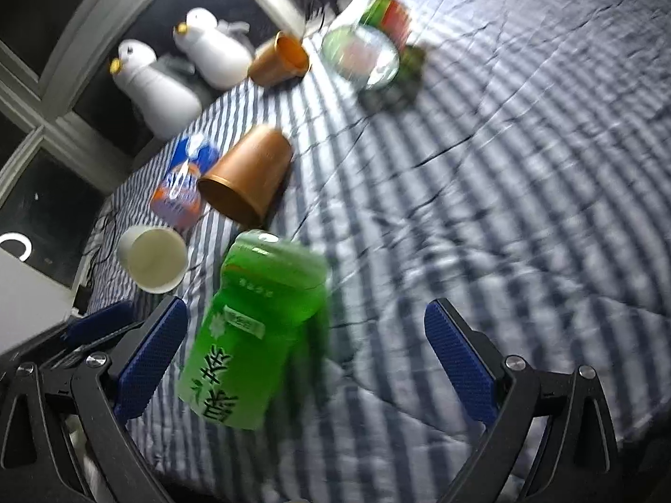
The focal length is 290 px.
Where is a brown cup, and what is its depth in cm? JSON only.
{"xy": [241, 184], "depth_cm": 23.8}
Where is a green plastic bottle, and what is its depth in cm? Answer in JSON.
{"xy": [273, 279], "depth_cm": 15.7}
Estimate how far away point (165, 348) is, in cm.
9.2
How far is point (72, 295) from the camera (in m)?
0.56
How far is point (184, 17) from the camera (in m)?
0.48
